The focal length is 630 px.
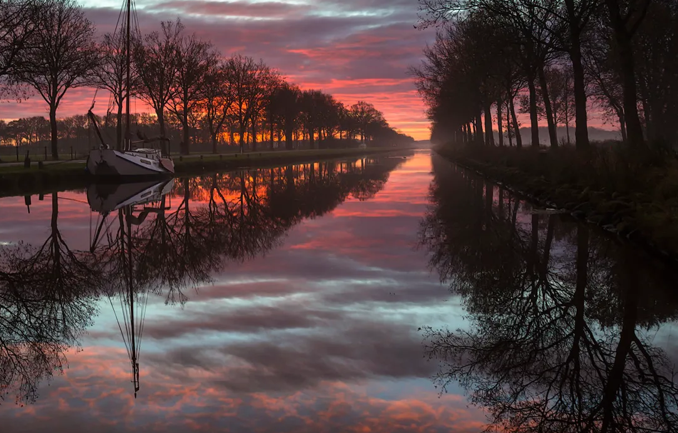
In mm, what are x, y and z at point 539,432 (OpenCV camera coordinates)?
(1481, 1600, 4759)

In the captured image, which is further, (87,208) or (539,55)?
(539,55)

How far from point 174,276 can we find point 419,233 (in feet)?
23.1

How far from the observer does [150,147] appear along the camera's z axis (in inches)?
1709

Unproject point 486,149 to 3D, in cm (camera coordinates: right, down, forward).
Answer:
(1089, -496, 4681)

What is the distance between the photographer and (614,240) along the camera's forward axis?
43.7 feet

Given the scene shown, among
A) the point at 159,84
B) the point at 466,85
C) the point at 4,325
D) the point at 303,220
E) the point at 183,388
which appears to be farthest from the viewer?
the point at 159,84

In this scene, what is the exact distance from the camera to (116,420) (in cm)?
482

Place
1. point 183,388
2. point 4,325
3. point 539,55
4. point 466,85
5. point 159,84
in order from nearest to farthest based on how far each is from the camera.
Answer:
point 183,388 → point 4,325 → point 539,55 → point 466,85 → point 159,84

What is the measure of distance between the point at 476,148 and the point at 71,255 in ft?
146

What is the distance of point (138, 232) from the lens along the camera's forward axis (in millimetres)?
15557

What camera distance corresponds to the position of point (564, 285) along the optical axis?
9564mm

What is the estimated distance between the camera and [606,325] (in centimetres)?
750

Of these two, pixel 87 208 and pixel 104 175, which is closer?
pixel 87 208

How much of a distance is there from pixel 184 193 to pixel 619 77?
33793 millimetres

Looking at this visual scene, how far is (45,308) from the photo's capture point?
8165 mm

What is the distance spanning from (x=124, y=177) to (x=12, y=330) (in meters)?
31.3

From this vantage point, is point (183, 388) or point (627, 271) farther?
point (627, 271)

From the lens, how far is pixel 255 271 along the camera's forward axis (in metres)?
11.0

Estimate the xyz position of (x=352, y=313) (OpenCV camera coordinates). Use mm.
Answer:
(168, 1274, 8279)

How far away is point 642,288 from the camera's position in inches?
361

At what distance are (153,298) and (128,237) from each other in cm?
627

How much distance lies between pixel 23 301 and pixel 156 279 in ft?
7.09
